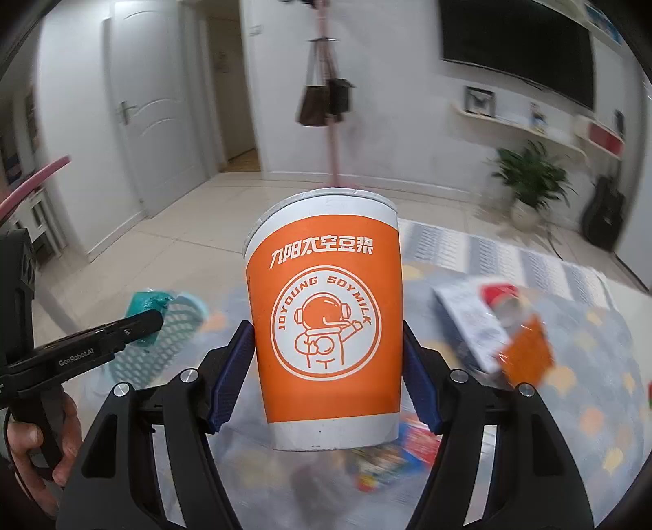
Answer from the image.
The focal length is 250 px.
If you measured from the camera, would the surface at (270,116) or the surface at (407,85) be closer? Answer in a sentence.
The surface at (407,85) is nearer.

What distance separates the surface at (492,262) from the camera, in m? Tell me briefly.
Estimated at 0.39m.

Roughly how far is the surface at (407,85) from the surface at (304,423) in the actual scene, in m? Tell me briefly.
Straight line: 1.62m.

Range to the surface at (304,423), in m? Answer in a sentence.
That's 0.08m.

